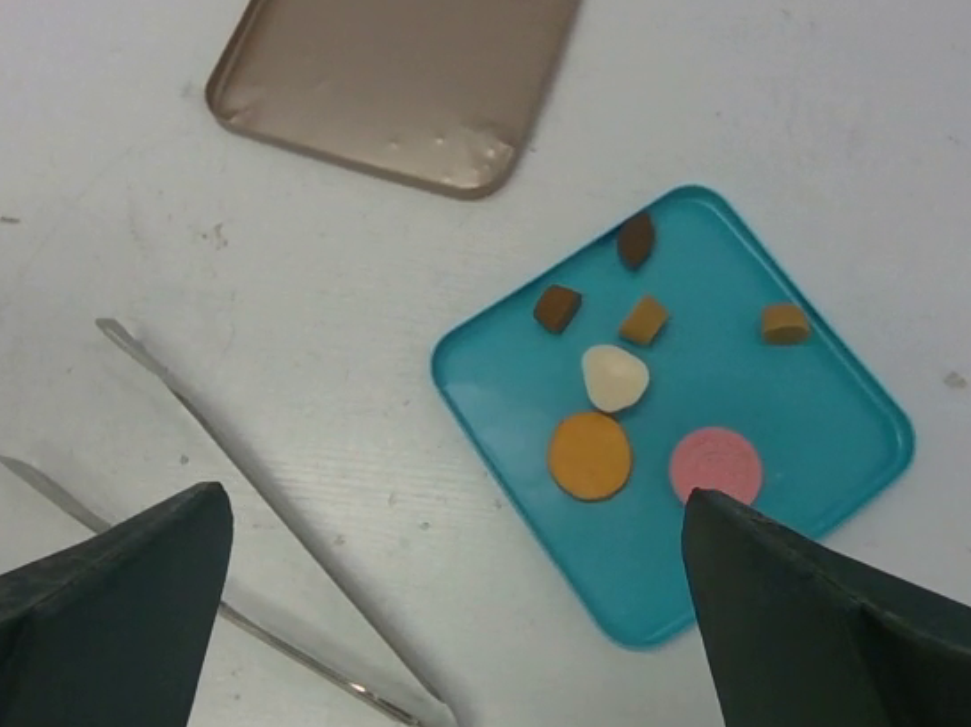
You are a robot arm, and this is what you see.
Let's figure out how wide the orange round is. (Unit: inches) Approx. 1.6 inches.
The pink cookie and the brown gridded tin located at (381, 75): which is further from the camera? The brown gridded tin.
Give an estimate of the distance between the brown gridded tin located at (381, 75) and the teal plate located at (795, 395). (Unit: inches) Approx. 11.6 inches.
